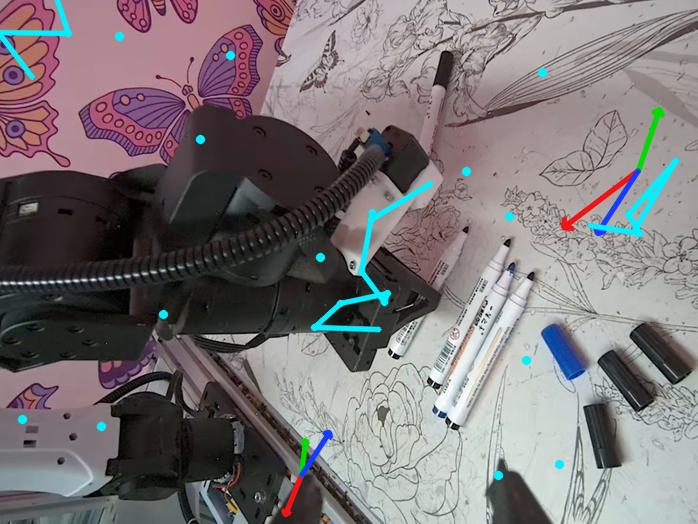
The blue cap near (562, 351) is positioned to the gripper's right.
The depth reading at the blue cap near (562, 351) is 28.2 centimeters.
